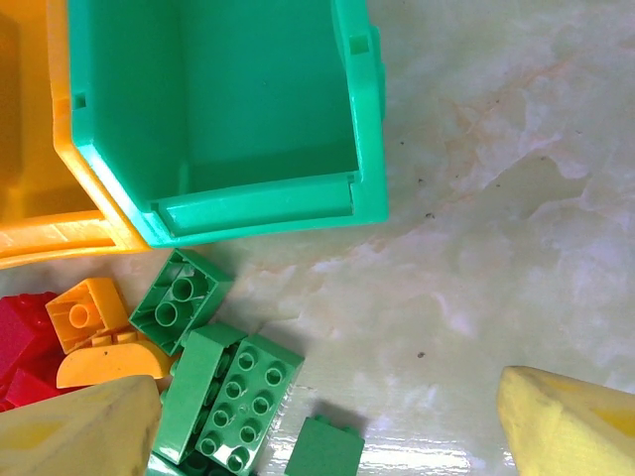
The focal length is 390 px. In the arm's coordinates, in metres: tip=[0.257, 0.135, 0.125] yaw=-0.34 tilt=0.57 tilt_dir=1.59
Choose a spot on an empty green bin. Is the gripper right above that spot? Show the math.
Empty green bin: pixel (228, 109)
Where the gripper would land: (374, 327)
Offset right in the picture ≈ -0.079 m
Offset up in the picture ≈ 0.126 m
Picture right, in the arm's axes = (cos(yaw), sin(yaw)) = (cos(-0.34), sin(-0.34)) = (0.943, -0.333)
Picture up, in the arm's axes = (-sin(yaw), cos(yaw)) = (0.333, 0.943)
Move = offset right × picture right + offset up × picture up = -0.079 × (0.943, -0.333) + 0.126 × (0.333, 0.943) = (-0.033, 0.145) m
Goal = tip + move = (0.257, 0.135) + (-0.033, 0.145) = (0.224, 0.280) m
Distance to move = √((-0.033)² + 0.145²) = 0.149 m
Lined up (within 0.02 m)? 0.149 ≥ 0.02, so no
